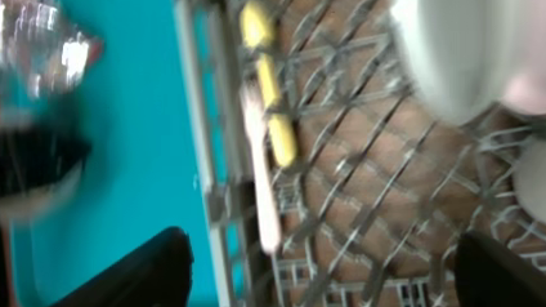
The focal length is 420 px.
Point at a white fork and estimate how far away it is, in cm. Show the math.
Pixel: (250, 93)
Opposite edges: (249, 83), (273, 253)
Apparent size = sqrt((273 - 249)^2 + (253 - 83)^2) = 172 px
Physical size: about 16.2 cm
Depth = focal length * physical size / apparent size = 420 * 16.2 / 172 = 39.6 cm
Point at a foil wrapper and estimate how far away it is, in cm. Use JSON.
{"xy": [40, 48], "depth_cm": 46.3}
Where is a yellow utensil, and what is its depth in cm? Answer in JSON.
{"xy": [255, 23], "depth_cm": 39.8}
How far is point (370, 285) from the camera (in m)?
0.380
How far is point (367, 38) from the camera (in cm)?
39.7
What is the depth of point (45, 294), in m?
0.489
